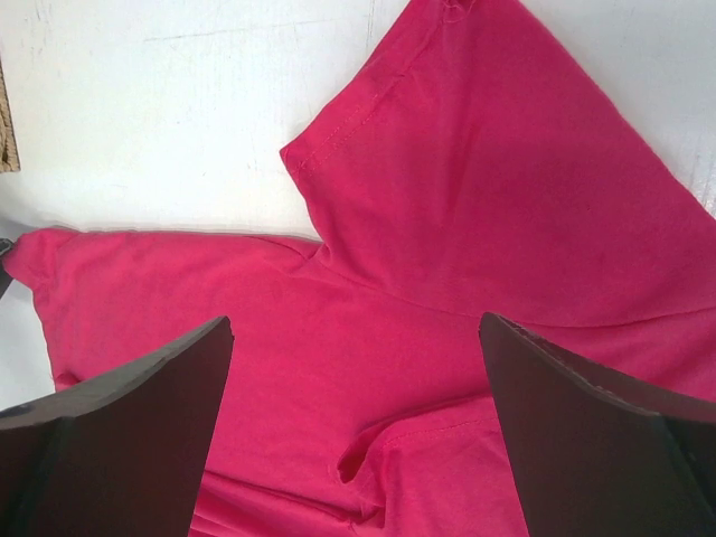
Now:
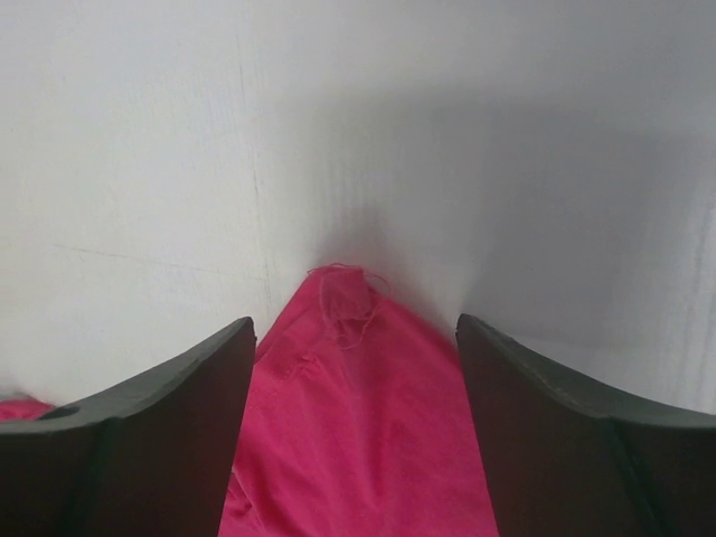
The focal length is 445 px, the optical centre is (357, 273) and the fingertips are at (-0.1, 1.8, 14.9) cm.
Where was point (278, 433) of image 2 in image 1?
[355, 173]
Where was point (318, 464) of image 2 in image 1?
[391, 193]
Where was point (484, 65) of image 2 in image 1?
out of view
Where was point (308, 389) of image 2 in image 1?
[395, 110]
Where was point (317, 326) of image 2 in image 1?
[418, 36]
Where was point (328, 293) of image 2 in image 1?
out of view
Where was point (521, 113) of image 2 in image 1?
out of view
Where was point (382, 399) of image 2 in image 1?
[470, 94]
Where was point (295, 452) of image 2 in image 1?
[369, 189]
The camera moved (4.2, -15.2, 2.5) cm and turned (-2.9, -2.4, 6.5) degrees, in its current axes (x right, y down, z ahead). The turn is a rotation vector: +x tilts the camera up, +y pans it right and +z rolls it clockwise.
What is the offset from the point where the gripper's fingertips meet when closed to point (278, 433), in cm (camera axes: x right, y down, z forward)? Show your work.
Match in image 1: (355, 173)
Lens distortion: small
Without the rotation = (355, 173) rotated by (2.9, 2.4, -6.5) degrees = (361, 149)
Parallax in y = 149 - 433 = -284 px
Pixels from centre = 149 - 273 = -124 px
Depth = (focal length · move down - pixels from centre · move ahead) / parallax = (445 · (-15.2) - (-124) · 2.5) / (-284) = (-6764 - (-310)) / (-284) = -6454 / (-284) = 22.7 cm
Right of the camera = (x - centre x) · depth / focal length = (278 - 357) · 22.7 / 445 = -4.0 cm
Down from the camera = (y - centre y) · depth / focal length = (433 - 273) · 22.7 / 445 = 8.2 cm
From the fingertips = (right, down, depth) - fingertips = (-4.0, 8.2, 22.7) - (-0.1, 1.8, 14.9) = (-3.9, 6.4, 7.8) cm
Between the fingers? no
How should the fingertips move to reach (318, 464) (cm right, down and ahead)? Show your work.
Match in image 1: (391, 193)
Lens distortion: small
Without the rotation = (391, 193) rotated by (2.9, 2.4, -6.5) degrees = (400, 165)
Parallax in y = 165 - 464 = -299 px
Pixels from centre = 165 - 273 = -108 px
Depth = (focal length · move down - pixels from centre · move ahead) / parallax = (445 · (-15.2) - (-108) · 2.5) / (-299) = (-6764 - (-270)) / (-299) = -6494 / (-299) = 21.7 cm
Right of the camera = (x - centre x) · depth / focal length = (318 - 357) · 21.7 / 445 = -1.9 cm
Down from the camera = (y - centre y) · depth / focal length = (464 - 273) · 21.7 / 445 = 9.3 cm
From the fingertips = (right, down, depth) - fingertips = (-1.9, 9.3, 21.7) - (-0.1, 1.8, 14.9) = (-1.8, 7.5, 6.8) cm
Between the fingers? no
